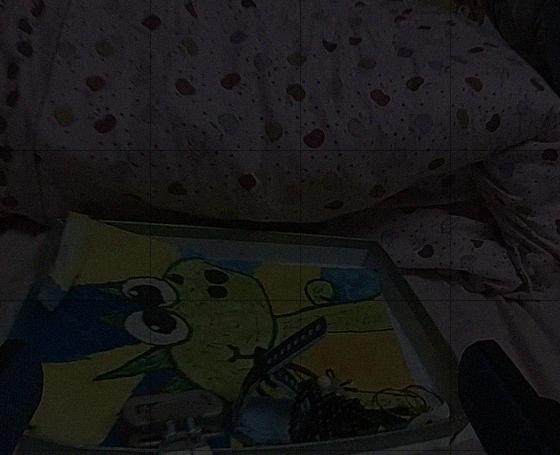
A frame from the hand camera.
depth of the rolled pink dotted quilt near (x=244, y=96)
44.0 cm
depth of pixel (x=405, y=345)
46.7 cm
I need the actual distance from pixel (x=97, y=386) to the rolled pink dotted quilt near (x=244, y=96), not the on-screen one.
28.1 cm
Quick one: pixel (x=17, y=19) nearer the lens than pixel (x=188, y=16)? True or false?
true
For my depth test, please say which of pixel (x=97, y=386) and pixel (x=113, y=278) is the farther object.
pixel (x=113, y=278)
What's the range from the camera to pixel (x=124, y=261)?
46.0 cm
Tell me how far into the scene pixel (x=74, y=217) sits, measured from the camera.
43.5 cm
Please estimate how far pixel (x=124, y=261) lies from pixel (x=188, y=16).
24.9 cm
